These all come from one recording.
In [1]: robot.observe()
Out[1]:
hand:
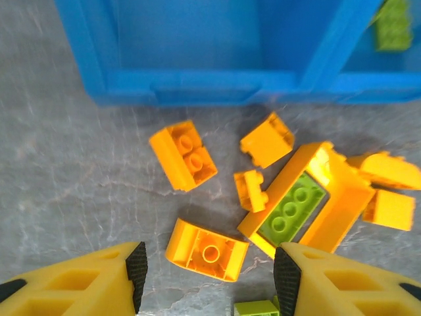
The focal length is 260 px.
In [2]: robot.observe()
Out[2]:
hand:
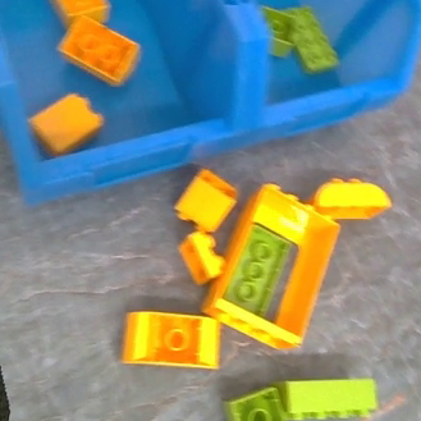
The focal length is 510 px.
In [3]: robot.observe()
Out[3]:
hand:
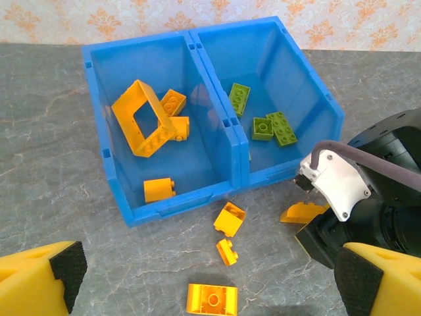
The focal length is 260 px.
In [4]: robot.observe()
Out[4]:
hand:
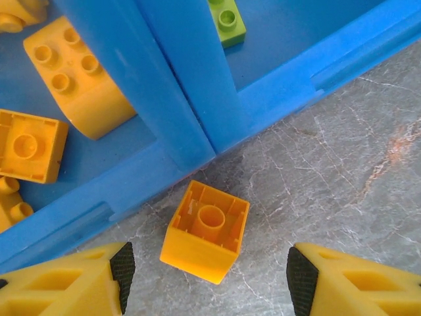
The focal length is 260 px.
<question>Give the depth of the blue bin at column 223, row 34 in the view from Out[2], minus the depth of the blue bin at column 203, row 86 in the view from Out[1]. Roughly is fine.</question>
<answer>15 cm</answer>
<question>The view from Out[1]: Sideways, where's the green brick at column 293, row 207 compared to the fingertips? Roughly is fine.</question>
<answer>7 cm to the right</answer>
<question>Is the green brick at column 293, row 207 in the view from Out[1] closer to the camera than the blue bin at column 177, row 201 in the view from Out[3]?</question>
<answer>yep</answer>
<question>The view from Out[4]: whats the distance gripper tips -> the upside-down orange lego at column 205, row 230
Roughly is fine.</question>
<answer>2 cm</answer>
